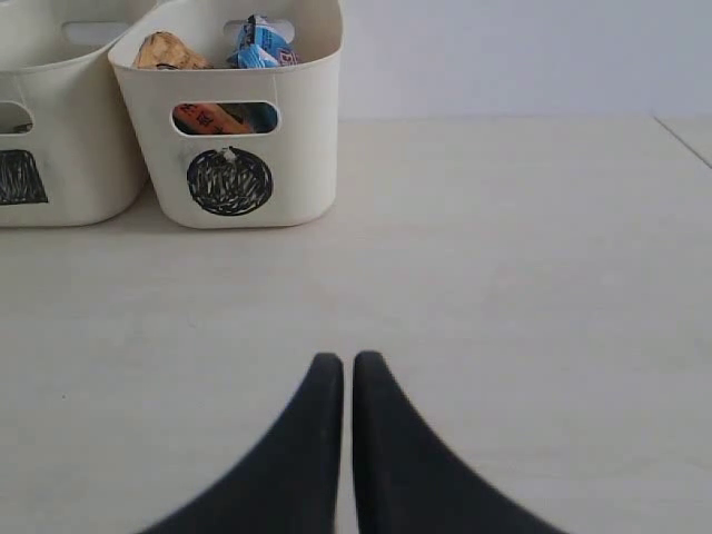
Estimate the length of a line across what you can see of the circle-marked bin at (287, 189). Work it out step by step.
Real size ≈ 15.8 cm
Opposite edges: (130, 114), (337, 114)
Size in the image = 337 − 130 = 207 px
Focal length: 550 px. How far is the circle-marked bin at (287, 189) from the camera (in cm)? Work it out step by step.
Distance from the camera = focal length × real size / size in the image = 550 × 15.8 / 207 = 42.0 cm
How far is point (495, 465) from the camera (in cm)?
28.9
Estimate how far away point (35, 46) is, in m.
0.603
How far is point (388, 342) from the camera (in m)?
0.363
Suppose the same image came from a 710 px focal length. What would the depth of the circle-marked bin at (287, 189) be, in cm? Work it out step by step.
Distance from the camera = focal length × real size / size in the image = 710 × 15.8 / 207 = 54.2 cm
